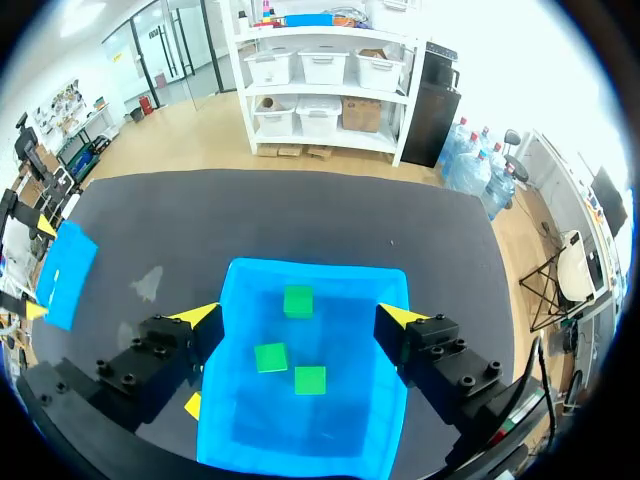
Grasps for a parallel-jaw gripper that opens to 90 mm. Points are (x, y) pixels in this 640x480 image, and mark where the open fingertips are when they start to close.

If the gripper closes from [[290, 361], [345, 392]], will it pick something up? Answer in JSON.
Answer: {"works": false, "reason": "blocked"}

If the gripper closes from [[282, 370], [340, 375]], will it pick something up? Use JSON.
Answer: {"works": false, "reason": "blocked"}

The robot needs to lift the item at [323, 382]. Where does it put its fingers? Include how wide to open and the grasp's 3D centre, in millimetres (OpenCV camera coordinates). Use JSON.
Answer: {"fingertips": [[284, 392], [339, 365]], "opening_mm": 64, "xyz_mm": [5, 151, 179]}

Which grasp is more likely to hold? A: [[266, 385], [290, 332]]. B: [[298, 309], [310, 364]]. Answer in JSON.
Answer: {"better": "A", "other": "misses"}

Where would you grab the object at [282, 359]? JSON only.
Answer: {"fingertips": [[268, 330], [284, 385]]}

